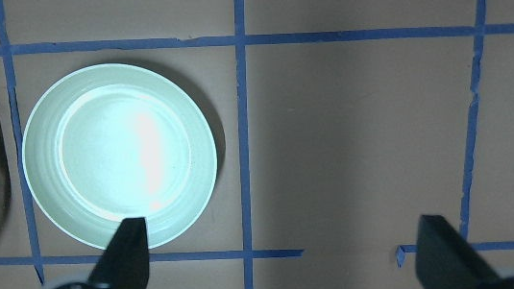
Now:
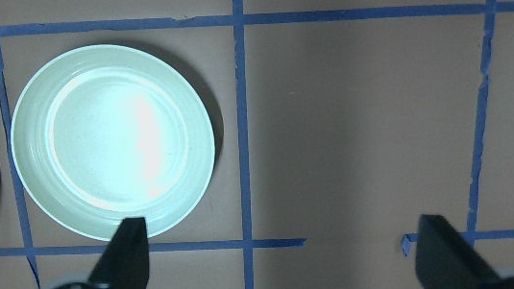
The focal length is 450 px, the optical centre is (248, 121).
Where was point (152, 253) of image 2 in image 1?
[154, 262]
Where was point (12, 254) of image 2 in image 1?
[20, 264]
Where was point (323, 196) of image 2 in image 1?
[320, 208]
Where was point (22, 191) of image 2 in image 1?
[31, 202]
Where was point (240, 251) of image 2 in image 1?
[241, 261]
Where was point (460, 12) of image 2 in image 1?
[451, 33]
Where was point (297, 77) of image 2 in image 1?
[296, 94]
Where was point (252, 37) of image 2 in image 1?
[253, 57]
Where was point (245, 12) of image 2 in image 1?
[247, 32]
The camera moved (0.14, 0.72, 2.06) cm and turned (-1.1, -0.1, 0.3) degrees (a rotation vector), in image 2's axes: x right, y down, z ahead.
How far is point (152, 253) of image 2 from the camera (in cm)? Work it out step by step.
Match in image 1: (154, 262)
Lens distortion: small
Without the rotation = (154, 262) rotated by (1.1, 0.1, -0.3) degrees = (156, 253)
Parallax in x = 156 - 152 = 4 px, too small to triangulate
Depth by eye ~ 49.1 cm
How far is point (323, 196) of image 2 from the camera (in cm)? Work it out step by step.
Match in image 1: (320, 208)
Lens distortion: small
Without the rotation = (320, 208) rotated by (1.1, 0.1, -0.3) degrees = (321, 199)
Parallax in y = 199 - 196 = 3 px, too small to triangulate
Depth by eye ~ 47.2 cm
